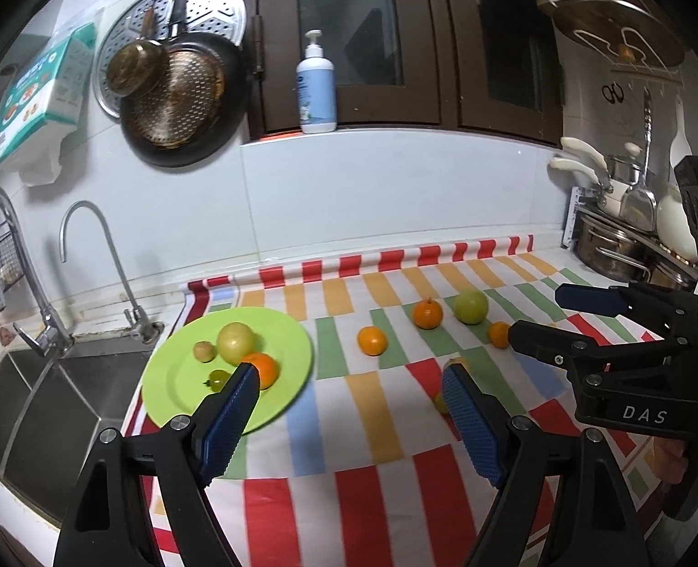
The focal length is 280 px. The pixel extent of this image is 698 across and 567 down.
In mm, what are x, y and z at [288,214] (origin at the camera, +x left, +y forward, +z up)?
(99, 444, 115)

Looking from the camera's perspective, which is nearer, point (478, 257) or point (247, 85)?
point (247, 85)

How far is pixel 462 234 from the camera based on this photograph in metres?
0.52

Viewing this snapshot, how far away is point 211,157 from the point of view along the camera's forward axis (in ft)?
1.22

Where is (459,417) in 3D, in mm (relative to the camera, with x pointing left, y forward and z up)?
(-41, 89, -49)

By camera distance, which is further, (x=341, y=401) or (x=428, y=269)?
(x=428, y=269)

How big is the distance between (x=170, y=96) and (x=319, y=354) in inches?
16.49

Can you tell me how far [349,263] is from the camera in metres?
0.48

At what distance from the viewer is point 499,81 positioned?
1.425 ft

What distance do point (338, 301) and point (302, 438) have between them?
23.2 centimetres

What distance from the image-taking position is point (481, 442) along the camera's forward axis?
69mm

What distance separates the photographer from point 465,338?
330mm

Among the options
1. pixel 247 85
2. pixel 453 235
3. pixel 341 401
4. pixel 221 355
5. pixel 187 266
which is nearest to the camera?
pixel 341 401

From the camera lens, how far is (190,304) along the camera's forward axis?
17.70 inches

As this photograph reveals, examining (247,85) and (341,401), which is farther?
(247,85)

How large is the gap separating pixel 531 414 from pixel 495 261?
1.188 ft

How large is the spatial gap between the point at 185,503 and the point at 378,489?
0.19 m

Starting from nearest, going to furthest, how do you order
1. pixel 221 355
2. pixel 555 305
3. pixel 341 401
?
pixel 341 401 < pixel 221 355 < pixel 555 305

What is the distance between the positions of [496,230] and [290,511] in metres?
0.59

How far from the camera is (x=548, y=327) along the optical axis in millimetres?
113

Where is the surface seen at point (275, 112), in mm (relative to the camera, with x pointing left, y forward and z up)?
(130, 414, 303)

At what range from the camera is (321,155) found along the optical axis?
408 millimetres

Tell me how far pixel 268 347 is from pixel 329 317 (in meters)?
0.10
